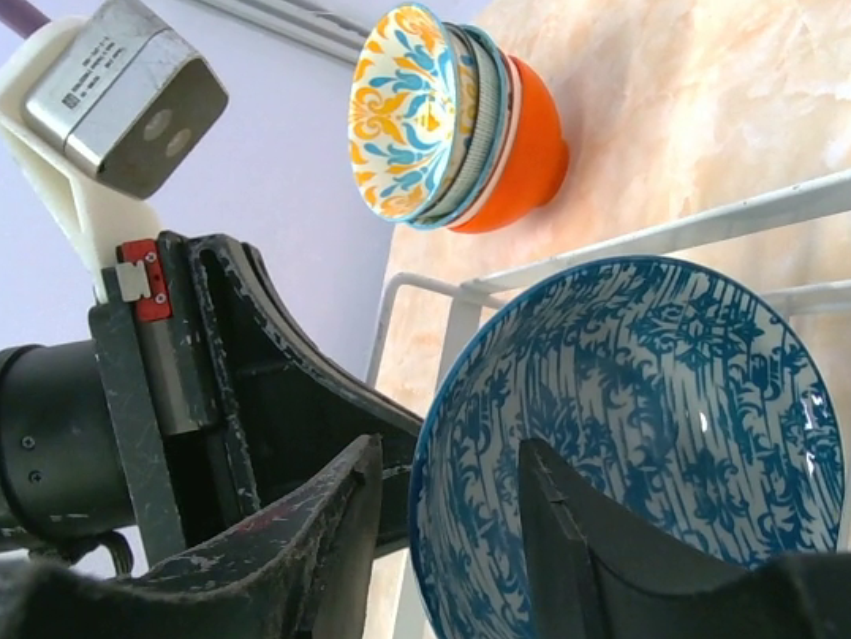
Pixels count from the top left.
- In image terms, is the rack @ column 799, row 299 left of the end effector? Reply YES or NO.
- NO
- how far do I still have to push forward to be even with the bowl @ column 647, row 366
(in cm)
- 2.8 cm or so.
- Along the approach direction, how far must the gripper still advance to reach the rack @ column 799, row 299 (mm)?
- 92 mm forward.
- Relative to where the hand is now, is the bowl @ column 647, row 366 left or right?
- For the bowl @ column 647, row 366, it's right.
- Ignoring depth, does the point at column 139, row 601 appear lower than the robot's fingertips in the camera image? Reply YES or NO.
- YES.
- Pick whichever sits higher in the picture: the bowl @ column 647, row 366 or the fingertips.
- The bowl @ column 647, row 366 is higher in the picture.
